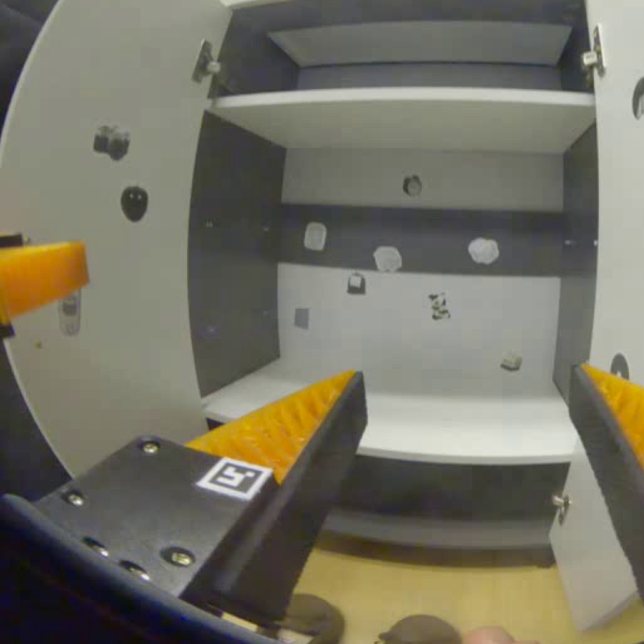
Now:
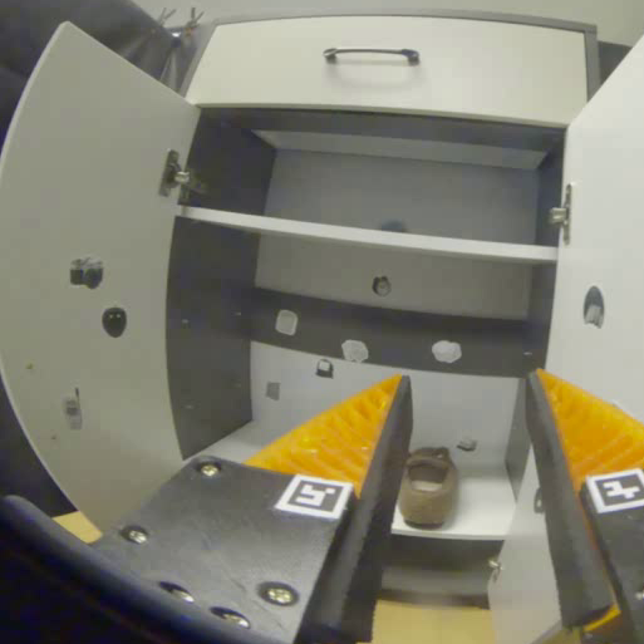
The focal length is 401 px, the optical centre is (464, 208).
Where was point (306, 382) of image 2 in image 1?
[337, 303]
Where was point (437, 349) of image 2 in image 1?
[473, 249]
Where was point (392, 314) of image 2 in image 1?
[424, 214]
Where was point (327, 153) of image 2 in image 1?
[349, 66]
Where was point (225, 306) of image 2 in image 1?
[252, 223]
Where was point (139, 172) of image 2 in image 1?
[173, 60]
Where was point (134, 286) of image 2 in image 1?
[158, 172]
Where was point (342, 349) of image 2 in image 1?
[374, 259]
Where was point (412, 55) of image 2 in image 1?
out of view
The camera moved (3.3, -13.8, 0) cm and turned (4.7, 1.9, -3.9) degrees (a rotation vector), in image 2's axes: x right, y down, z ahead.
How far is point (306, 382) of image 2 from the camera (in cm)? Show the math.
In image 1: (337, 303)
Lens distortion: too large to triangulate
Depth by eye ≈ 62.0 cm
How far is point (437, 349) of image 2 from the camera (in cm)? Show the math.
In image 1: (473, 249)
Lens distortion: too large to triangulate
Depth by eye ≈ 63.8 cm
